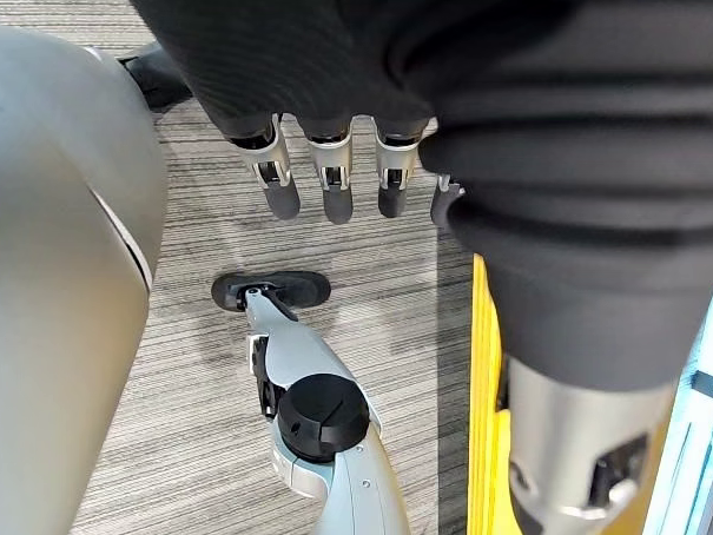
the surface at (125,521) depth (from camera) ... 57.5 centimetres
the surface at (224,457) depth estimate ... 61.2 centimetres
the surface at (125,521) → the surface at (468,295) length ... 70.5 centimetres
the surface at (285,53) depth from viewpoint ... 7.1 centimetres
